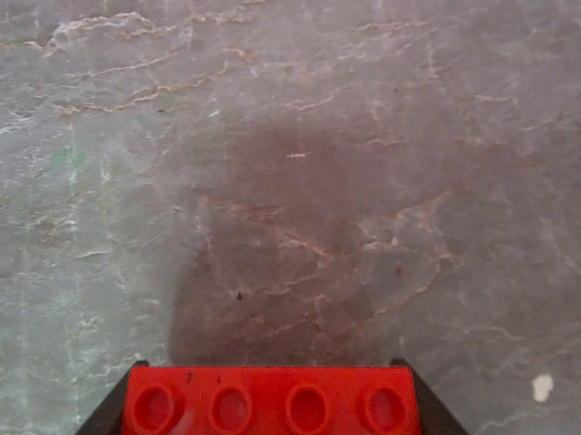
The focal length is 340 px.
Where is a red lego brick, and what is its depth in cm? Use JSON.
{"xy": [228, 432], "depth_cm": 6.8}
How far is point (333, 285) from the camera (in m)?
0.108
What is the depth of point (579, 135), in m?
0.108
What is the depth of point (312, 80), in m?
0.118
